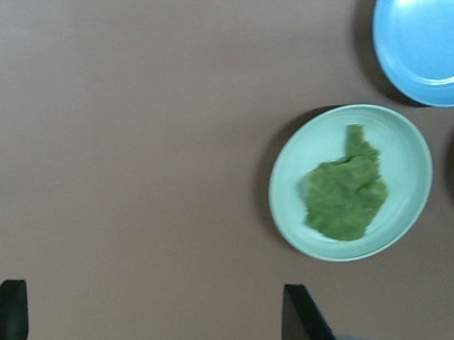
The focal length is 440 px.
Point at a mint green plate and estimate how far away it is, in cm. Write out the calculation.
Location: (317, 142)
Edges: (274, 220), (427, 144)
Size in the image = √((427 - 274)² + (220 - 144)²) = 171 px
Real size ≈ 19.9 cm
Depth = focal length · real size / size in the image = 440 · 19.9 / 171 = 51.2 cm
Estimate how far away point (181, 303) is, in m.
0.559
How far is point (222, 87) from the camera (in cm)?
49.6
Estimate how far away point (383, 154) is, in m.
0.522
